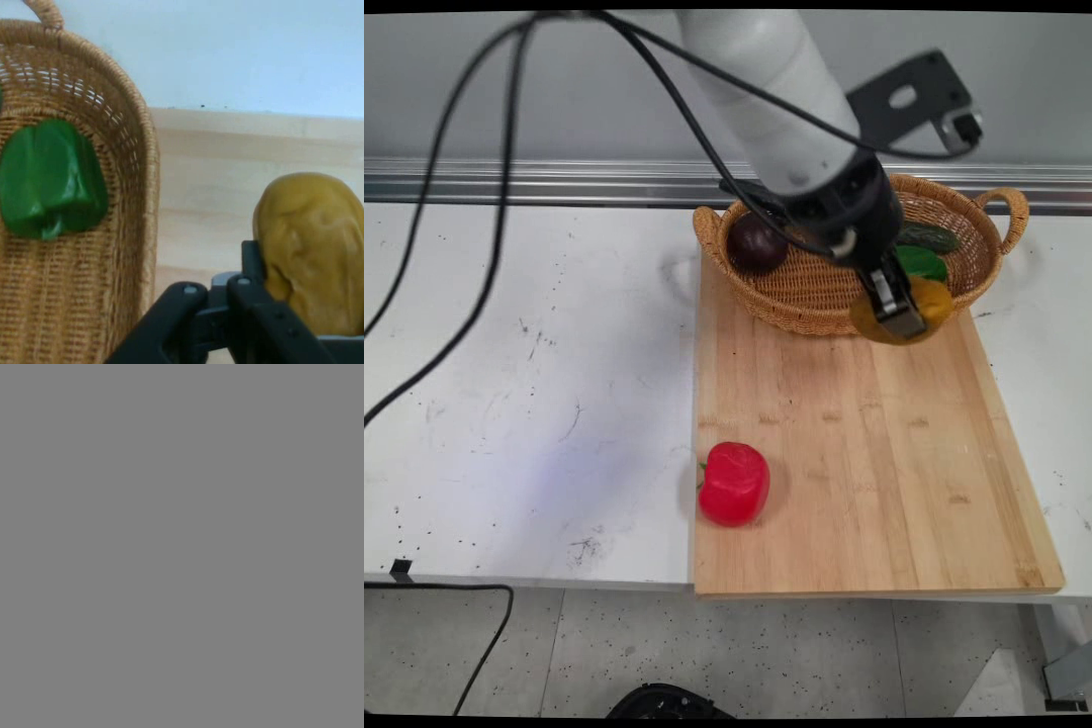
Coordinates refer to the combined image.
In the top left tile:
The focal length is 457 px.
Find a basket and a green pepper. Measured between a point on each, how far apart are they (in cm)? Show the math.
Basket: pixel (136, 190), depth ≈ 35.3 cm
Green pepper: pixel (49, 178), depth ≈ 32.1 cm
Difference in the image plane ≈ 5.4 cm
Depth difference = 35.3 - 32.1 = 3.2 cm
Straight-line distance = √(difference in the image plane² + depth difference²) = √(5.4² + 3.2²) = 6.3 cm
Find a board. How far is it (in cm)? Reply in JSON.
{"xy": [212, 182], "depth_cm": 39.1}
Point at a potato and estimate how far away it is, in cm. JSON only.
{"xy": [314, 251], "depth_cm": 15.1}
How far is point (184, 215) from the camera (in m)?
0.383
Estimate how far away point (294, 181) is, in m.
0.169
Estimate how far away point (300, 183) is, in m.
0.168
